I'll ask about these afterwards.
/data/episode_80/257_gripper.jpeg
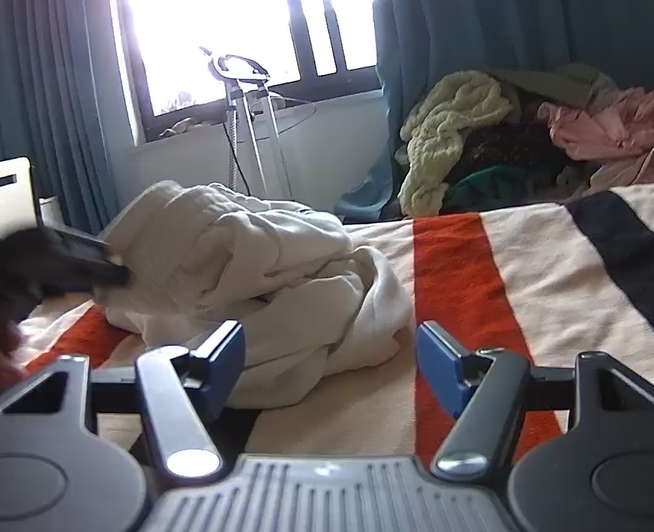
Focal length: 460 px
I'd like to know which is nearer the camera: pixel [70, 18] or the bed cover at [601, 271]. The closer one is the bed cover at [601, 271].
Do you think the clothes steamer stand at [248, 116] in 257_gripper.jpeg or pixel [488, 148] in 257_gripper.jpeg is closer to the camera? Pixel [488, 148] in 257_gripper.jpeg is closer.
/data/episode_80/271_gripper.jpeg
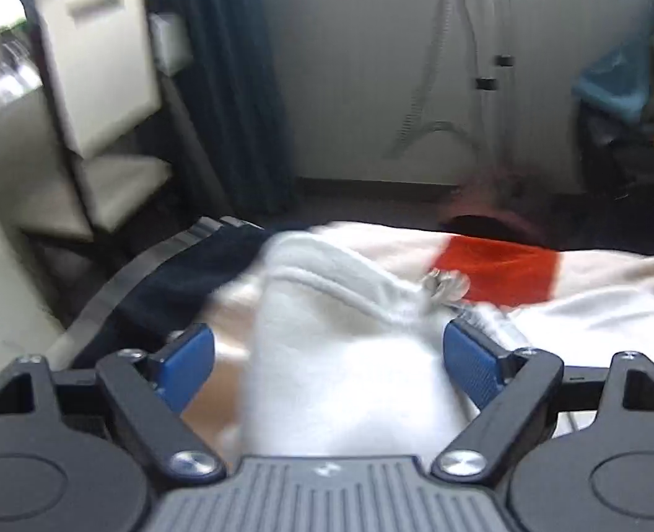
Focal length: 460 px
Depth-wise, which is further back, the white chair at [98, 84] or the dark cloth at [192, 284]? It's the white chair.
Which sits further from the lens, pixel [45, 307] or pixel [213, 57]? Pixel [213, 57] is the more distant one.
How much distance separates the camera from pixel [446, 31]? It's about 1.16 m away.
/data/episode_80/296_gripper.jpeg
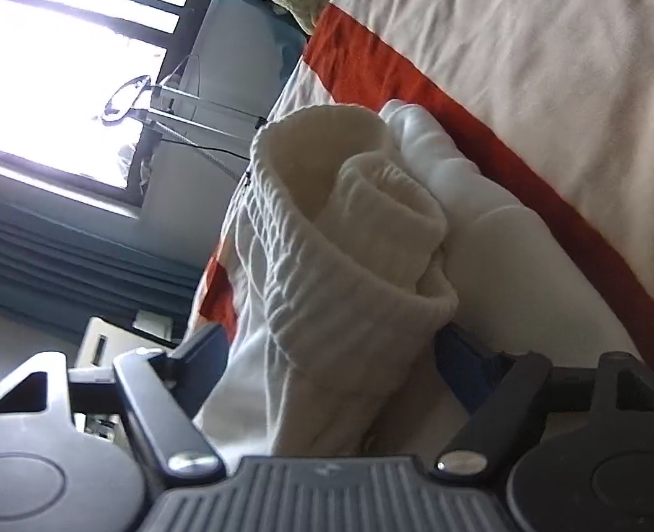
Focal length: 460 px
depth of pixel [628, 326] Looks like 0.14 m.
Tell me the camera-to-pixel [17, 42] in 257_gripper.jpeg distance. Roughly 1.52 m.
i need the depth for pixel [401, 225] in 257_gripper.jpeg Maybe 0.63 m.
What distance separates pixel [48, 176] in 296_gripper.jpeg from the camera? 1.82 m from the camera.
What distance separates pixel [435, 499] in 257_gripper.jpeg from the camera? The depth is 0.05 m.
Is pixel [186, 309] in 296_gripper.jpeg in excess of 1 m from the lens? yep
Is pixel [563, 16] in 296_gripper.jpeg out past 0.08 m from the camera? yep
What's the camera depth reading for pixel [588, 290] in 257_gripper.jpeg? 0.39 m, roughly.
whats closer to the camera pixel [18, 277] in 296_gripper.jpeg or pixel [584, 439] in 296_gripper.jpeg Pixel [584, 439] in 296_gripper.jpeg sits closer.
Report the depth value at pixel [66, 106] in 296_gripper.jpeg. That's 1.70 m.
